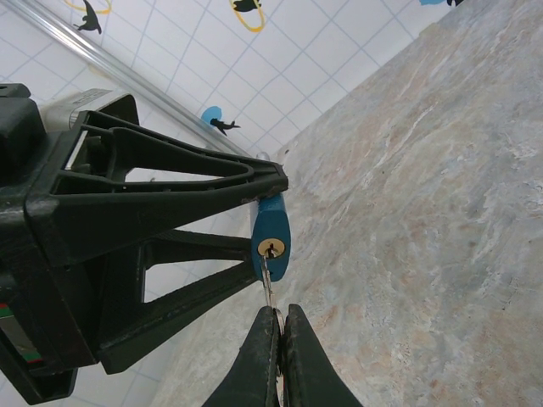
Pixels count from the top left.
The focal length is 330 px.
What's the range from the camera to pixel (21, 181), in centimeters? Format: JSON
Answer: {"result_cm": 9}
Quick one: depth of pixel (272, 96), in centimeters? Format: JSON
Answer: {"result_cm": 71}
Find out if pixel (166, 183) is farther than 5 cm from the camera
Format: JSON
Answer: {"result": true}
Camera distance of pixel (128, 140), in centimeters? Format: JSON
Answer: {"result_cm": 12}
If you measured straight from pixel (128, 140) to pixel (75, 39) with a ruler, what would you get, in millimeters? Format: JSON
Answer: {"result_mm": 774}
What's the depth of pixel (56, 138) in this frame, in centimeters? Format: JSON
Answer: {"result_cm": 11}
